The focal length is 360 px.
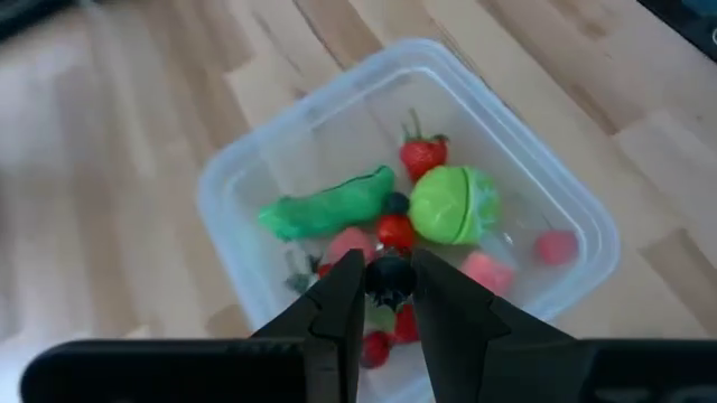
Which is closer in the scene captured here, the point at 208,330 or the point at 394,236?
the point at 394,236

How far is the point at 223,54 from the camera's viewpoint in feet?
1.13

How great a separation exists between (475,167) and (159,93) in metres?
0.29

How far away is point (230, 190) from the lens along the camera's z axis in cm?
28.8

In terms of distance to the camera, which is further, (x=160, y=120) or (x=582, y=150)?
(x=160, y=120)

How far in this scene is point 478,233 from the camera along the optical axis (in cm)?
20.9

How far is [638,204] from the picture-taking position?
231 millimetres

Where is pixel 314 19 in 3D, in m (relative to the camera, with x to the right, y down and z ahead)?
(-0.045, -0.175, 0.340)

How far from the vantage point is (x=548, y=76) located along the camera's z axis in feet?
0.90

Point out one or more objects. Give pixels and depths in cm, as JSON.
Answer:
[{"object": "produce", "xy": [454, 205], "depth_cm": 20.7}]

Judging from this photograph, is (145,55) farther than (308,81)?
Yes

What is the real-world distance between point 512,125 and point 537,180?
0.151 ft

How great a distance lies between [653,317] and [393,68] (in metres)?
0.25

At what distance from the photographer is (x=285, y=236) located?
23.7cm

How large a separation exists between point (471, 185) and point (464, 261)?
4.9 centimetres

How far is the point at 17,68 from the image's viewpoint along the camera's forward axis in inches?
15.34

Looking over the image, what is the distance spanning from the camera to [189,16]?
372 millimetres

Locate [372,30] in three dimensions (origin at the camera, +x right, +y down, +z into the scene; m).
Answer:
(0.010, -0.156, 0.322)
